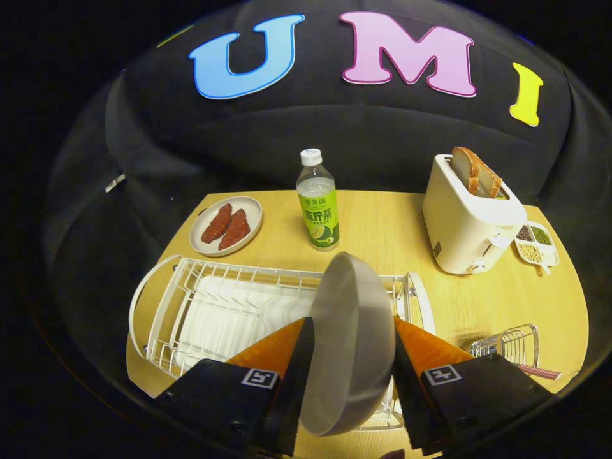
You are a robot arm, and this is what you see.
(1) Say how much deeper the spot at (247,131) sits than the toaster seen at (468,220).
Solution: About 27.4 centimetres
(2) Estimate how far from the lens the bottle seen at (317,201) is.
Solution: About 30.7 centimetres
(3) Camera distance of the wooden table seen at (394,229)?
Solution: About 39.3 centimetres
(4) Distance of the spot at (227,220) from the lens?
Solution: About 46.9 centimetres
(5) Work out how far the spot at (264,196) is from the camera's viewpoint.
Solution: About 56.3 centimetres
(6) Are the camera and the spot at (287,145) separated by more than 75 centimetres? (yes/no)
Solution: No
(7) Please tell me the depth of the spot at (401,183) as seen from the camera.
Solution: About 54.2 centimetres
